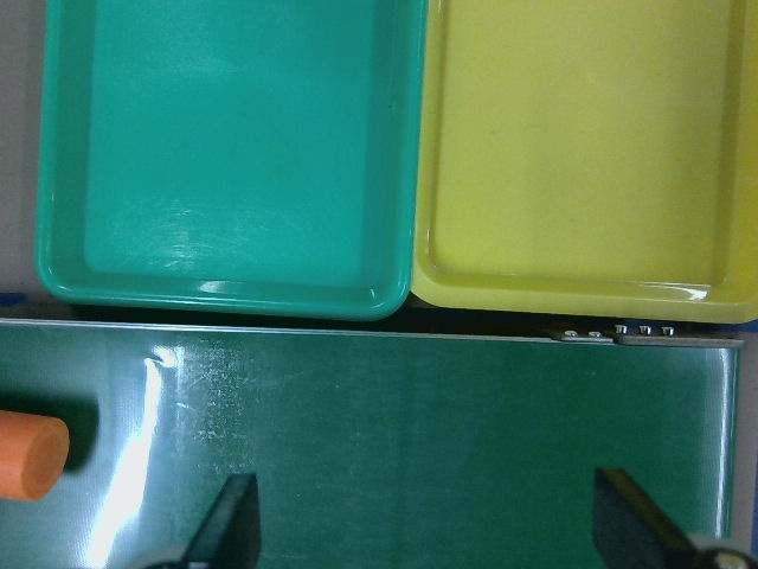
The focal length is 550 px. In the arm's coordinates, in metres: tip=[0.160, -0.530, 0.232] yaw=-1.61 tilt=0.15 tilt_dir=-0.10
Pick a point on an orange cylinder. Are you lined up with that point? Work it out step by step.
Orange cylinder: pixel (32, 439)
Where the gripper would land: (400, 391)
Gap right in the picture ≈ -0.200 m
Gap up in the picture ≈ -0.015 m
Picture right, in the arm's axes = (cos(yaw), sin(yaw)) = (cos(-1.61), sin(-1.61)) = (-0.039, -0.999)
Picture up, in the arm's axes = (-sin(yaw), cos(yaw)) = (0.999, -0.039)
Move = gap right × picture right + gap up × picture up = -0.200 × (-0.039, -0.999) + (-0.015) × (0.999, -0.039) = (-0.007, 0.200) m
Goal = tip + move = (0.160, -0.530) + (-0.007, 0.200) = (0.153, -0.330) m
Distance to move = √((-0.007)² + 0.200²) = 0.200 m
Lined up (within 0.02 m)? 0.200 ≥ 0.02, so no
